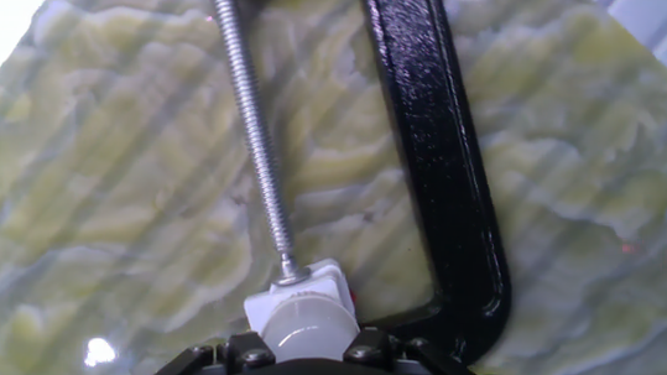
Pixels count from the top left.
The depth of the black C-clamp at (446, 178) is 32.6 cm.
From the lens, pixel (452, 3) is about 32.9 cm away.
Seen from the camera, pixel (267, 40) lies at a depth of 32.9 cm.
The scene depth at pixel (12, 52) is 32.8 cm.
The distance of the black C-clamp at (446, 178) from pixel (576, 345) is about 13.3 cm.
